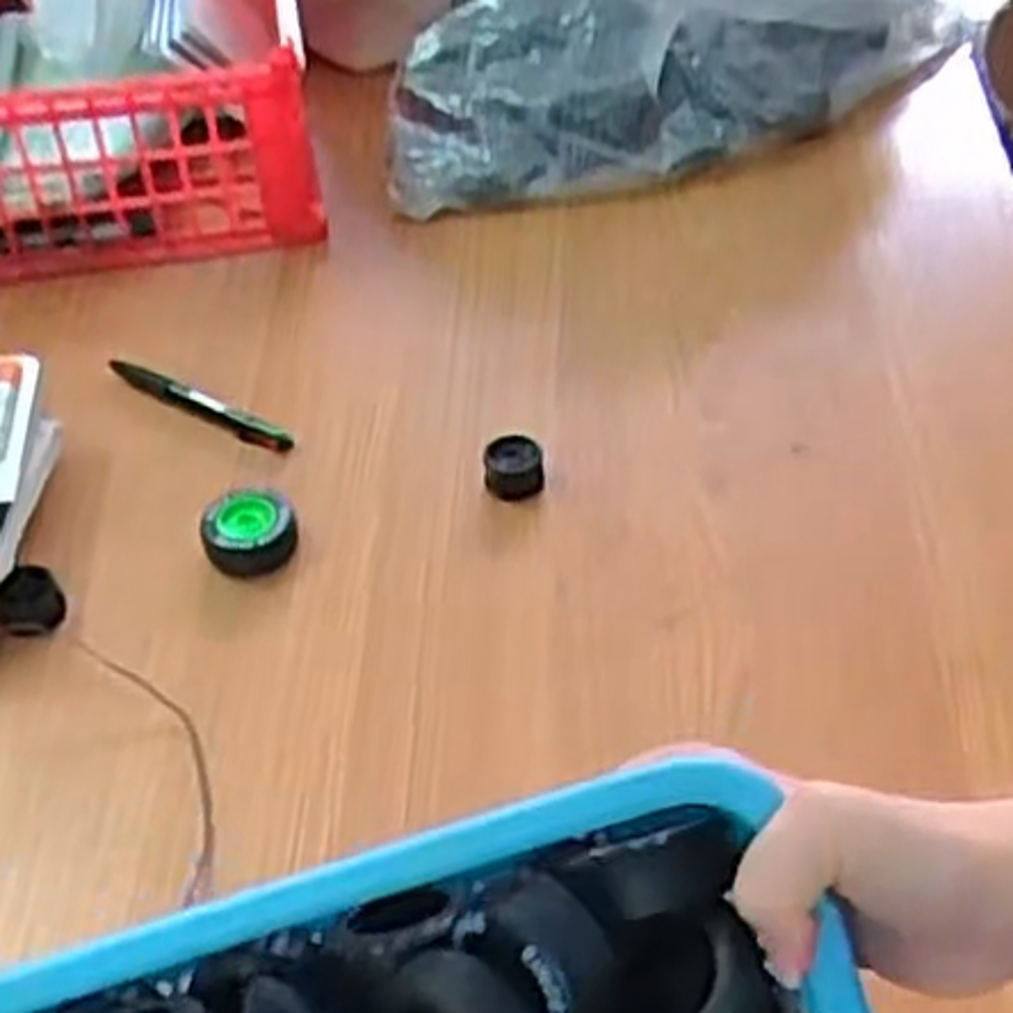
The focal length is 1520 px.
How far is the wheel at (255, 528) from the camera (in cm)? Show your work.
Edge pixels: (200, 533), (299, 533)
True size ≈ 5.6 cm
Size in the image = 299 - 200 = 99 px
Distance from the camera = focal length * true size / size in the image = 1520 * 5.6 / 99 = 86.0 cm
